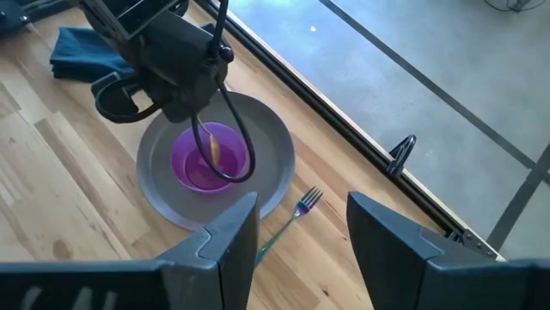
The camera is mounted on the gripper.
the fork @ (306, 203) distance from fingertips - 15.0 inches
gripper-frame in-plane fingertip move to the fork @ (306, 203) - 1.4 inches to the right and 7.5 inches down
